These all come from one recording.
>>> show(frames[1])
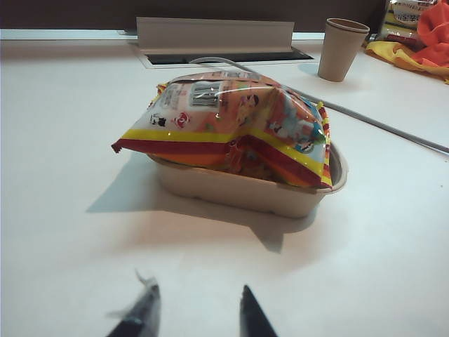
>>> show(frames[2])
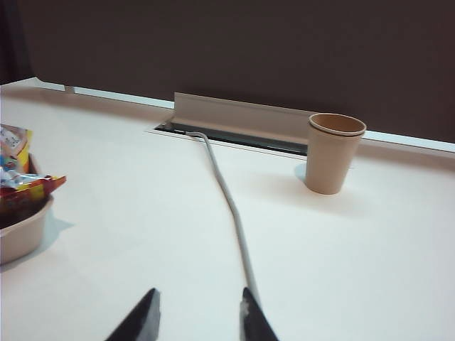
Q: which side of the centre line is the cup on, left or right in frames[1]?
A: right
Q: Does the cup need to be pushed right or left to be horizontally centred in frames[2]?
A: left
